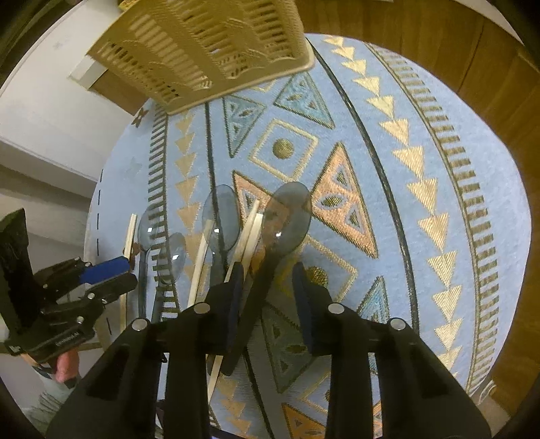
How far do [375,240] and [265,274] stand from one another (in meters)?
0.082

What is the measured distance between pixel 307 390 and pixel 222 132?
0.240 metres

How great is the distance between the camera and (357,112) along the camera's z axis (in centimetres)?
14.4

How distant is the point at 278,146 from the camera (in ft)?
0.532

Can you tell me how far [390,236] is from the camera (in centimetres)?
12.5

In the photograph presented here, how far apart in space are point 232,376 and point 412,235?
0.603 feet

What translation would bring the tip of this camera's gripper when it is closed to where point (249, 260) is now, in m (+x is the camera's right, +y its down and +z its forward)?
(-0.016, -0.006, 0.025)

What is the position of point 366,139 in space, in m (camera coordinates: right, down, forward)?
(0.076, -0.062, 0.139)

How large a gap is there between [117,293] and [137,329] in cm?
12.2

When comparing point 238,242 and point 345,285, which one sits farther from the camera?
point 238,242

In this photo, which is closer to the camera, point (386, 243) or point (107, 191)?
point (386, 243)

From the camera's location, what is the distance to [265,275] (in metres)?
0.149

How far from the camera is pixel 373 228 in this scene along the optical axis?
0.425 ft

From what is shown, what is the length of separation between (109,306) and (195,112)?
0.923ft

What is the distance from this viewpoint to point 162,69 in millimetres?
143

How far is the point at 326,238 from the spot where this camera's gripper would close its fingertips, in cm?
4.7

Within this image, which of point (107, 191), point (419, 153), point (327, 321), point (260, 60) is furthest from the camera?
point (107, 191)

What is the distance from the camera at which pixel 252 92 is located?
0.597 ft

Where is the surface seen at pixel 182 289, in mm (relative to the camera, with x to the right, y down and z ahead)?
(-79, 64, 172)

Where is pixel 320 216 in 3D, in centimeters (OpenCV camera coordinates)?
(3.7, -0.3, 14.3)

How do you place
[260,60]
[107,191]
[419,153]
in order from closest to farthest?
1. [419,153]
2. [260,60]
3. [107,191]

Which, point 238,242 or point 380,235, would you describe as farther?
point 238,242

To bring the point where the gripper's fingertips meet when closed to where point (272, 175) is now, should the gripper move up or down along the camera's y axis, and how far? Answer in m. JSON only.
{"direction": "up", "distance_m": 0.071}

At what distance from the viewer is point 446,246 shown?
10.8 centimetres

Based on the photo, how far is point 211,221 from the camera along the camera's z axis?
0.563 feet

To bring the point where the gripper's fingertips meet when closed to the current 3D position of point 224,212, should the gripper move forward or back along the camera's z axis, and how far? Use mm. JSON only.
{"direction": "forward", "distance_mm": 39}

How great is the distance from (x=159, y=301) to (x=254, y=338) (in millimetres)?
107
